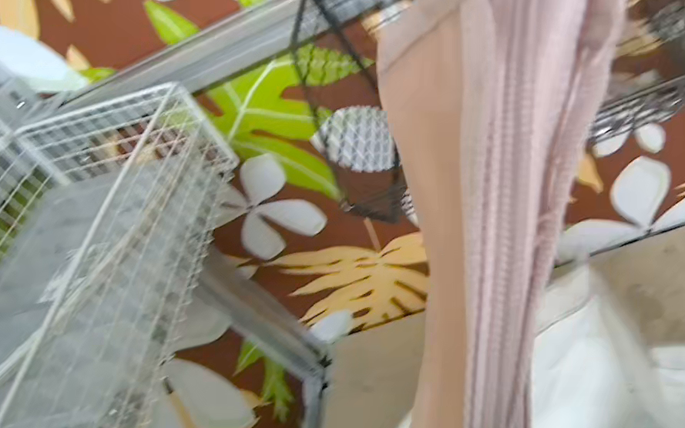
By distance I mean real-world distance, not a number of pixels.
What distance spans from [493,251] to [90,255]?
345 mm

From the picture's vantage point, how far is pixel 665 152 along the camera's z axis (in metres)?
0.474

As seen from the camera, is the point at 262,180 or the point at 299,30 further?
the point at 262,180

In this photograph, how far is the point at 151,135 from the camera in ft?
1.543

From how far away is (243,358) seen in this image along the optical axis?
679 millimetres

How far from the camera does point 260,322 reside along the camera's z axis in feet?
2.254

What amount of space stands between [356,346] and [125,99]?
0.397m

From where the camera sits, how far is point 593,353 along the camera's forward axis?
1.121 feet

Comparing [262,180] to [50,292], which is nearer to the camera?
[50,292]

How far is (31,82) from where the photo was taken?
1.670 ft

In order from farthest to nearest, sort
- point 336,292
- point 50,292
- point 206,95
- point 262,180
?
point 336,292
point 262,180
point 206,95
point 50,292

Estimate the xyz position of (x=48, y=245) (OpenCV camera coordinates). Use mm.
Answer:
(-195, 20, 434)

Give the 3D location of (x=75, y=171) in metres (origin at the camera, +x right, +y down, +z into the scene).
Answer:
(-0.211, -0.035, 0.511)

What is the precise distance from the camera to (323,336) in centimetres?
74.6

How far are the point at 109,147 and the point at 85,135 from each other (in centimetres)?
1.9

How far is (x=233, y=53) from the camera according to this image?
427 millimetres

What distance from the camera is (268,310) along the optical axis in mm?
692

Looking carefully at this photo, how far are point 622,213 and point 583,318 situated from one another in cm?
27.7

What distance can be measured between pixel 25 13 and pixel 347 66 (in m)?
0.237

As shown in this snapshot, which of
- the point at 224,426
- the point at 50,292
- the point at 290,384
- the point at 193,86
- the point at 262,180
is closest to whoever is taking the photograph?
the point at 50,292

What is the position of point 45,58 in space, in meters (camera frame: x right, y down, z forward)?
(-0.225, -0.118, 0.491)

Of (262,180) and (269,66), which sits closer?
(269,66)

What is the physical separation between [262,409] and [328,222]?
240 mm
